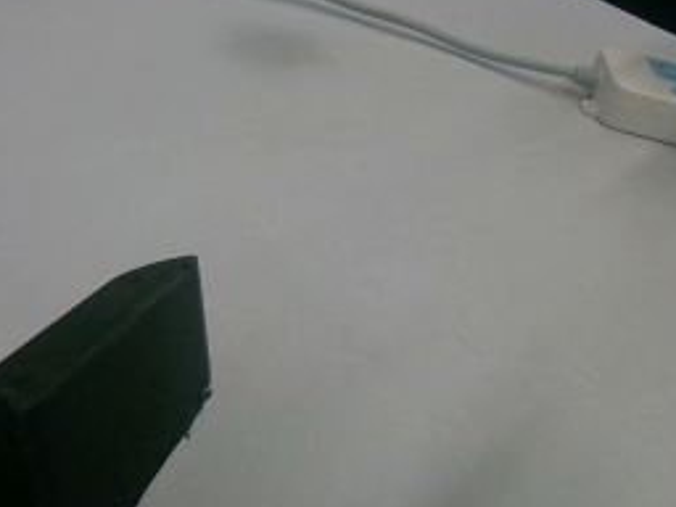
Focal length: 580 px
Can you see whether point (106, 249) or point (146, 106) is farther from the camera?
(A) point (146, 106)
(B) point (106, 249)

(A)

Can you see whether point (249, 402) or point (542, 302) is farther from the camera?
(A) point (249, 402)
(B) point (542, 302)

(B)

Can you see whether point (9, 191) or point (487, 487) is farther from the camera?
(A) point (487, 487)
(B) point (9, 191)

(B)

